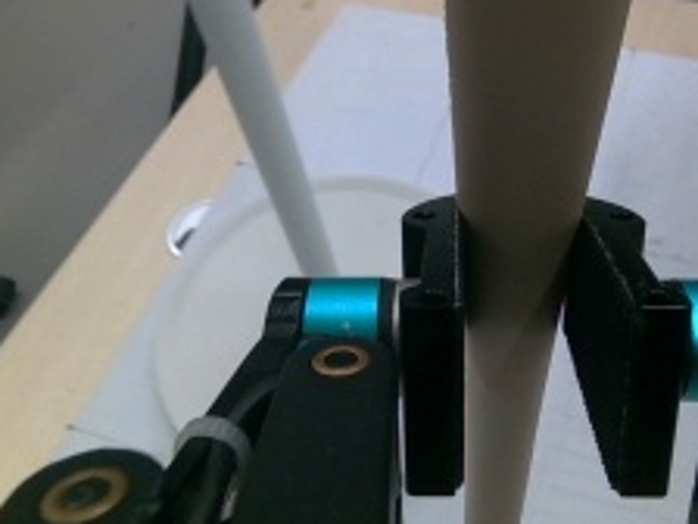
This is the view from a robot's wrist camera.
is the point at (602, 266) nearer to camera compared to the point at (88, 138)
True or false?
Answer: true
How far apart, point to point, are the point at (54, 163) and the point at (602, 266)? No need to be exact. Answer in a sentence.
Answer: The point at (54, 163) and the point at (602, 266) are 153cm apart.
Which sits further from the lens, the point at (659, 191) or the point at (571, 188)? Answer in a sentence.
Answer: Of the pair the point at (571, 188) and the point at (659, 191), the one farther out is the point at (659, 191).
